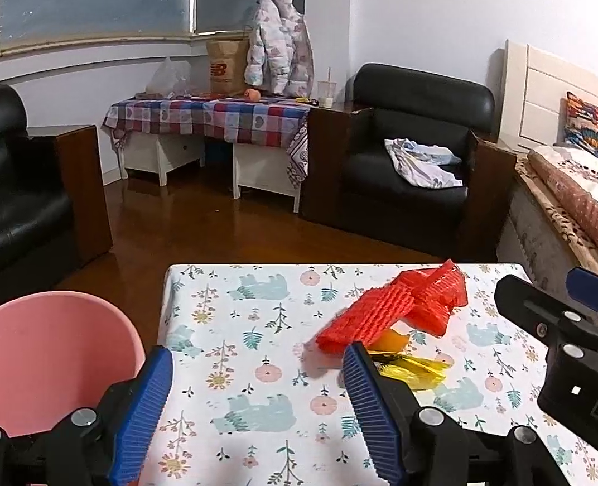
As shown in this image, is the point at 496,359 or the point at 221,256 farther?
the point at 221,256

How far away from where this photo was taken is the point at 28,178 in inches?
40.45

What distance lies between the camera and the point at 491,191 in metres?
1.220

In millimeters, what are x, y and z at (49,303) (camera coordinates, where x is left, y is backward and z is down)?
(254, -282, 60)

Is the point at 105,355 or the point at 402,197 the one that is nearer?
the point at 105,355

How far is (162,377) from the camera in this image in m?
0.101

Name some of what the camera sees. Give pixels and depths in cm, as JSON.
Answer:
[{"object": "pink bucket", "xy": [33, 373], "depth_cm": 27.9}]

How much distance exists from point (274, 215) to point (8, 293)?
123.5 centimetres

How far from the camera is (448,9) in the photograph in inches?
59.05

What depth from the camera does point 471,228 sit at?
1.306 metres

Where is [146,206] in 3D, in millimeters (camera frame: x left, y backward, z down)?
(808, -1702, -205)

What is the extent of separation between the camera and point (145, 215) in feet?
5.258

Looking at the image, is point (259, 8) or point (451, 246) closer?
point (451, 246)

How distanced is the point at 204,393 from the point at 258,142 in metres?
1.458

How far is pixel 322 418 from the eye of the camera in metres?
0.254

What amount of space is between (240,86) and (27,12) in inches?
50.61

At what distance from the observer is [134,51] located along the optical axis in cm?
176.1

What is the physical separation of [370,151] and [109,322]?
4.587 feet
